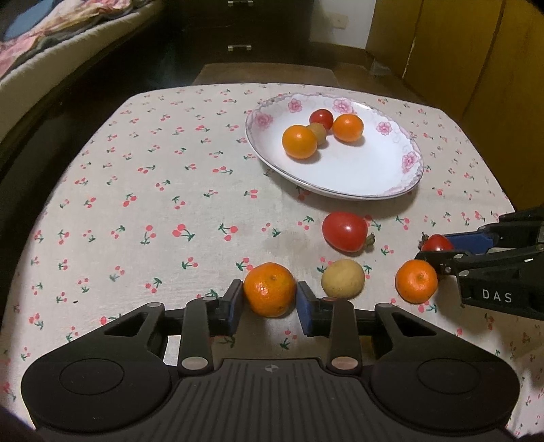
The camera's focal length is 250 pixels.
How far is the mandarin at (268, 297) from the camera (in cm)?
15.5
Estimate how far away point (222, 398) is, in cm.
4.8
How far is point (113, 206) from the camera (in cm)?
20.8
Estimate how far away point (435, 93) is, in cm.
74.6
